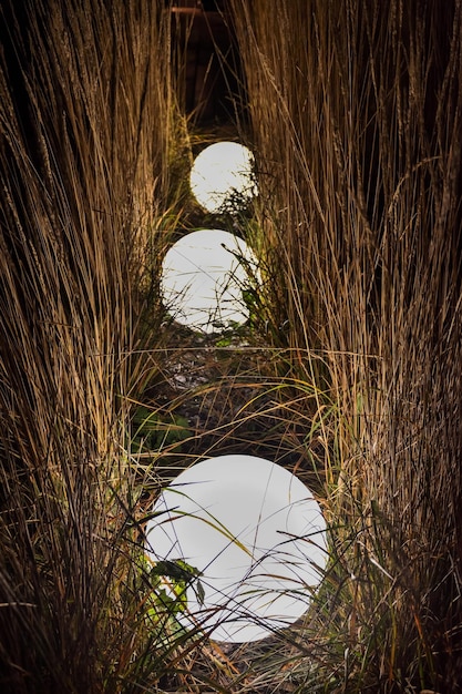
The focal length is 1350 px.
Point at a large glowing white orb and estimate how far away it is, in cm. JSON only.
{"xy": [242, 545], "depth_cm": 283.4}
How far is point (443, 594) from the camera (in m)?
2.68
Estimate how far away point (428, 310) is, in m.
2.81
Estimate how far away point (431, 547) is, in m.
2.68
